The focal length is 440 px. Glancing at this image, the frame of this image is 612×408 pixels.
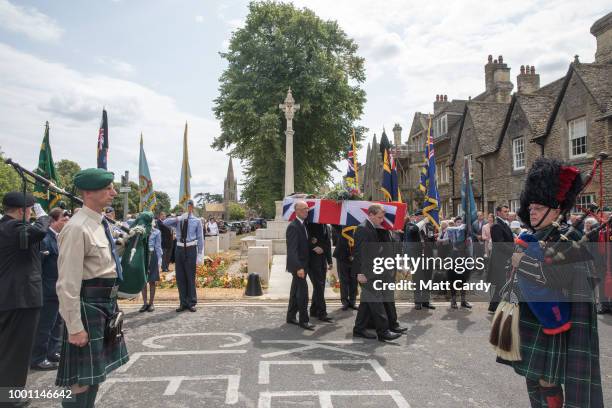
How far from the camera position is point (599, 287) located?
922 cm

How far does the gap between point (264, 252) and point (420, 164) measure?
34.2m

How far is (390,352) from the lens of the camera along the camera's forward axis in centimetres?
627

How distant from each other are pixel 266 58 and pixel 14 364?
28435 mm

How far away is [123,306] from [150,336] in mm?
2926

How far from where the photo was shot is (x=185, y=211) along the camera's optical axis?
34.1ft

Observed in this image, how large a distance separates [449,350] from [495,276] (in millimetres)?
3370

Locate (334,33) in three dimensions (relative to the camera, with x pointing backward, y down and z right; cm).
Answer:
(-3281, -1274, 213)

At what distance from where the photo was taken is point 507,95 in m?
32.2

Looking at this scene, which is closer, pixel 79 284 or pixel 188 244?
pixel 79 284

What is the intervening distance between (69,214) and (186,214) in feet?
10.2

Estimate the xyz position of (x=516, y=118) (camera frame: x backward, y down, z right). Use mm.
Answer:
(-25094, -4885, 12028)

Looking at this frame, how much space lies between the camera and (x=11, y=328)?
14.4 feet

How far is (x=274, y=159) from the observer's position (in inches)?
1217

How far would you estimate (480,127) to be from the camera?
96.5 ft

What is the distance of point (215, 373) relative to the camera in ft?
17.5

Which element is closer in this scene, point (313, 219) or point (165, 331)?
point (165, 331)

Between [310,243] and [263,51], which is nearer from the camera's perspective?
[310,243]

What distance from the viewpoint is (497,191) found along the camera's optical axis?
2683cm

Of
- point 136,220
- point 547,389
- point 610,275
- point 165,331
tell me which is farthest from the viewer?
point 610,275

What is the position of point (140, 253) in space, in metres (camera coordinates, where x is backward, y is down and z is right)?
(-3.96, 0.45, -1.49)

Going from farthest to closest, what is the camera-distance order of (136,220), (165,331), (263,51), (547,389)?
(263,51) > (165,331) > (136,220) > (547,389)

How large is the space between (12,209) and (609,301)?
1023cm
